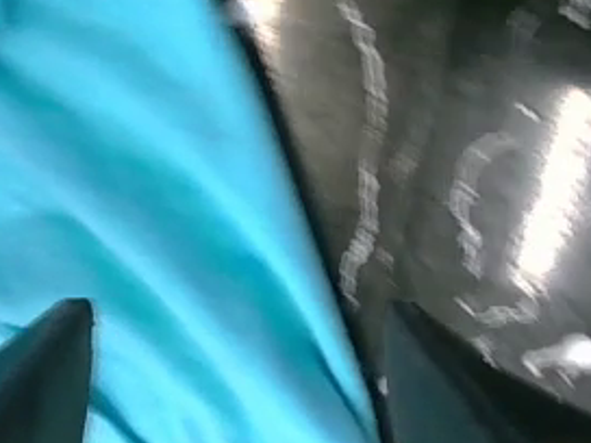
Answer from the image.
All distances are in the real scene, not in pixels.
how far apart point column 327, row 135 and point column 357, row 224
A rough figure will do. Say it as you would aloud.
Answer:
one inch
distance point column 1, row 385 and point column 327, row 124
A rough figure will do. Say it as you would aloud.
Answer:
five inches
Estimate the extra distance from the camera to point column 61, row 133 compared with point column 1, row 385. A rough figure will do. Say it as you would aloud.
Answer:
five inches
is point column 181, row 381 nearer to camera compared to point column 327, row 135
(yes/no)
Answer:
no
Depth to point column 357, row 224, please. A rough figure will do. Say it as you would aloud.
Answer:
nine inches
Find the distance between point column 327, row 124 and the camera. A rough figure will do. Say it as you would aloud.
Answer:
eight inches
What depth would a depth sensor at the camera report for point column 205, row 183? A rough figure will do. Say it as you would aloud.
Answer:
nine inches
